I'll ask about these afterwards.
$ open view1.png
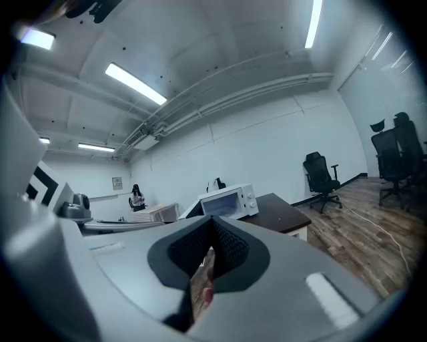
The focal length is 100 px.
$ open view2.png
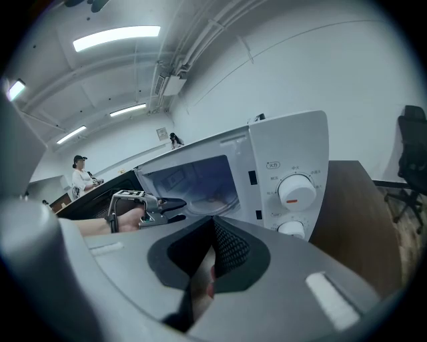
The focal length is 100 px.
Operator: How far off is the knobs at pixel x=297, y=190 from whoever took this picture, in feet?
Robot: 0.3 feet
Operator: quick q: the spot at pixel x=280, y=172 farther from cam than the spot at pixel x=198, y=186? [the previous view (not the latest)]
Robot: no
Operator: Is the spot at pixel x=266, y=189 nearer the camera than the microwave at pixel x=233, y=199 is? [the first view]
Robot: no
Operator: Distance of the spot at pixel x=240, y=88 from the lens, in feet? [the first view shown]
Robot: 7.0 feet
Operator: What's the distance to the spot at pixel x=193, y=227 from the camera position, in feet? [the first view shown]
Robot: 0.3 feet
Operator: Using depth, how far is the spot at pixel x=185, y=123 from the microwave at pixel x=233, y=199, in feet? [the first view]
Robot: 8.2 feet
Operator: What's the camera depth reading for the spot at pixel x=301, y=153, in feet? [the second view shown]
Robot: 0.3 feet
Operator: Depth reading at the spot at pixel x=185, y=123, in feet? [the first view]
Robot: 8.5 feet
